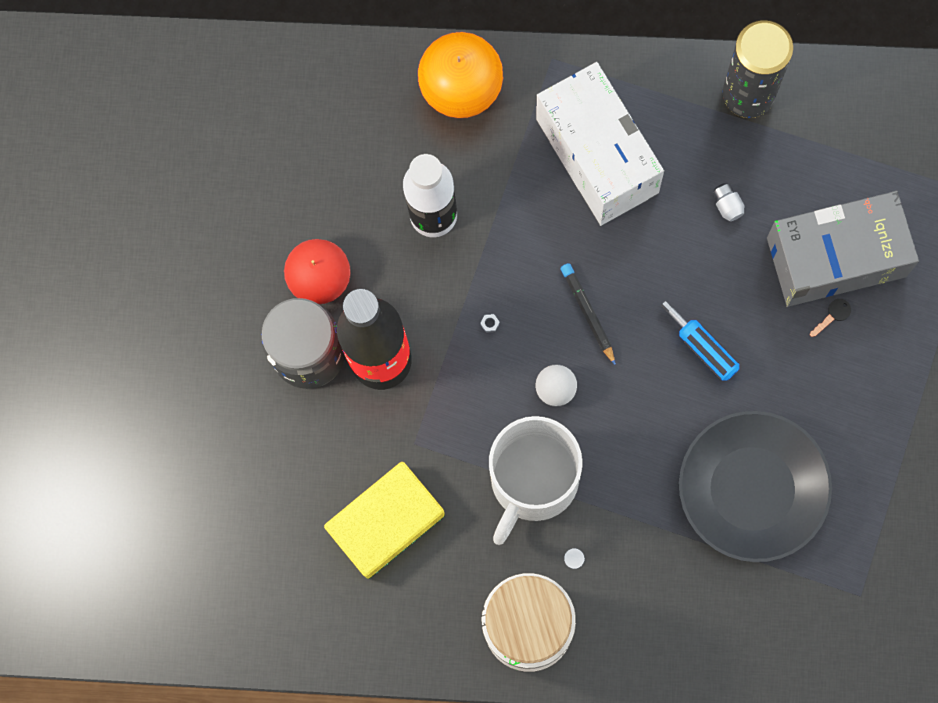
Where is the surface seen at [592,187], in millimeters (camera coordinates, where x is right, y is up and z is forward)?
(118, 157, 1783)

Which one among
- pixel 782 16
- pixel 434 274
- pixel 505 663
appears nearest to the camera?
pixel 505 663

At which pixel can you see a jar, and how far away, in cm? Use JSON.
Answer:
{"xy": [528, 622], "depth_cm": 165.2}

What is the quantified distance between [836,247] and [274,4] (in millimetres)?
934

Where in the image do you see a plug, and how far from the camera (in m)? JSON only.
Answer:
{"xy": [728, 202], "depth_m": 1.824}

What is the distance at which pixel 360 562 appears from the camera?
1751 mm

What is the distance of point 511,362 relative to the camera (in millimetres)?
1822

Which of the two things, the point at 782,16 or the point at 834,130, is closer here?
the point at 834,130

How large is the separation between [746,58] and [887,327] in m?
0.303

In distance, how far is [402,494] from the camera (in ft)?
5.784

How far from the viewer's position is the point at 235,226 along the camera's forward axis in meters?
1.860

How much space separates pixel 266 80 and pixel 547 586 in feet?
1.985

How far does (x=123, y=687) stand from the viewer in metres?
2.691

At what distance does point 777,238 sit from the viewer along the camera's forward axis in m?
1.788

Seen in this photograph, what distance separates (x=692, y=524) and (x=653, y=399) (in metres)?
0.132

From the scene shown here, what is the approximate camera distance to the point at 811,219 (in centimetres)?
177.7

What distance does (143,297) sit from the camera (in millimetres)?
1848

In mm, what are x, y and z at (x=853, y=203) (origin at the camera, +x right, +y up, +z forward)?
(368, 142, 1779)

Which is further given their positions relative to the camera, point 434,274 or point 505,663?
point 434,274
